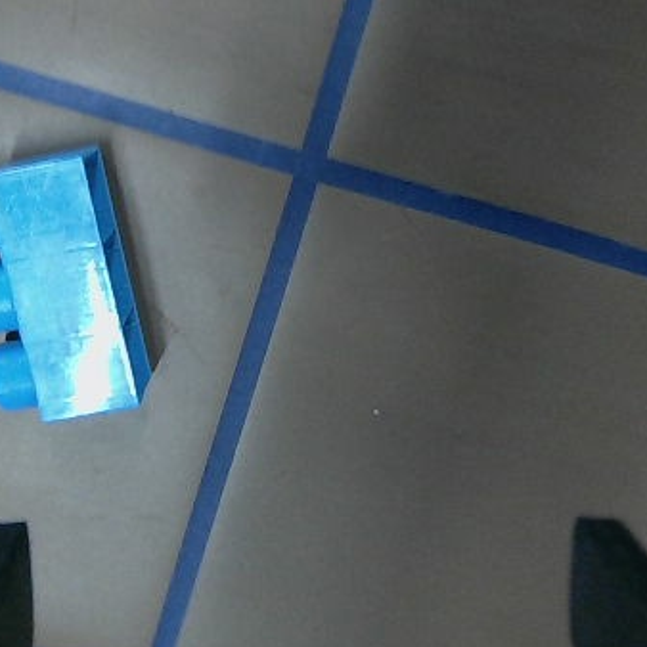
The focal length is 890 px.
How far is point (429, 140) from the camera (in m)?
0.335
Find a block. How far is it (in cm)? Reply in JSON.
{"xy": [54, 286], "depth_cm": 31.7}
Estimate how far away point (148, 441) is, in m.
0.362
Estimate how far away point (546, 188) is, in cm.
33.8
